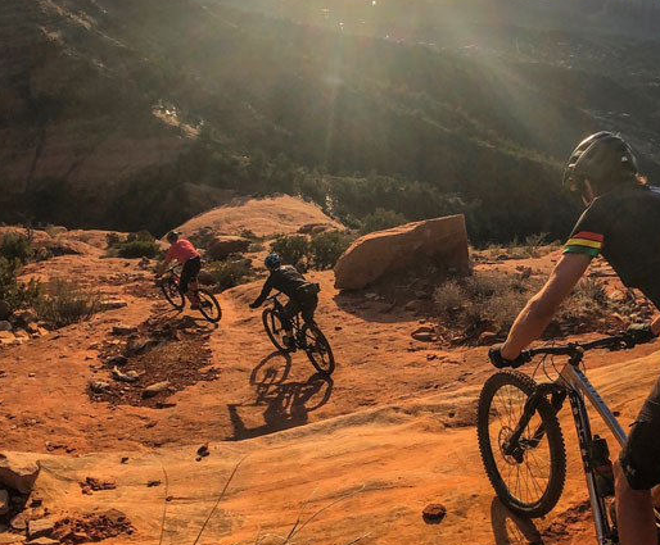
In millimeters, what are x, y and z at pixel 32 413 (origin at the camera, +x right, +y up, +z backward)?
(-3553, -1692, -7003)

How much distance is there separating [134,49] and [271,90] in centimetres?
1010

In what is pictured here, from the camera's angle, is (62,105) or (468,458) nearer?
(468,458)

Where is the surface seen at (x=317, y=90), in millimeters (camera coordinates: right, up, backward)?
(-920, 14352, -44643)

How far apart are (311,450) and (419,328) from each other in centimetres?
412

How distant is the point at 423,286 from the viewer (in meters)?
10.4

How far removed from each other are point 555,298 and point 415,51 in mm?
58663

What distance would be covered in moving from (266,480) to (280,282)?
3563mm

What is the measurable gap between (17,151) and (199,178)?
1116 centimetres

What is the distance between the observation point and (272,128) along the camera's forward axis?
39633 mm

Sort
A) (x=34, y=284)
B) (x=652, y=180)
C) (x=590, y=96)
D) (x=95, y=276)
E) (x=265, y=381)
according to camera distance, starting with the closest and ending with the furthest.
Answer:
1. (x=265, y=381)
2. (x=34, y=284)
3. (x=95, y=276)
4. (x=652, y=180)
5. (x=590, y=96)

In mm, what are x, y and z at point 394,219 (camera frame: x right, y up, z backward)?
(2263, 1827, -19570)

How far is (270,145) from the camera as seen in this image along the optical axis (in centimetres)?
3805

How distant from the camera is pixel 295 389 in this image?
25.5ft

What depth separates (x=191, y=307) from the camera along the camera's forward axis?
34.7 feet

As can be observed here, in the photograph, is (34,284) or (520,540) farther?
(34,284)

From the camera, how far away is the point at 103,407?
291 inches

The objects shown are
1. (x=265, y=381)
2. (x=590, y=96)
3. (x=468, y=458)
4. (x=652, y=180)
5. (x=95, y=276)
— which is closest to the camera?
(x=468, y=458)

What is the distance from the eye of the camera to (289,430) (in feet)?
19.7

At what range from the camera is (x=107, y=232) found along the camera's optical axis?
23669 millimetres

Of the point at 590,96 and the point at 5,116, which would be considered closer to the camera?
the point at 5,116

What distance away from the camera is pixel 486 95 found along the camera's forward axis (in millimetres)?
54519

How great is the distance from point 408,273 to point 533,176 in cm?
3096
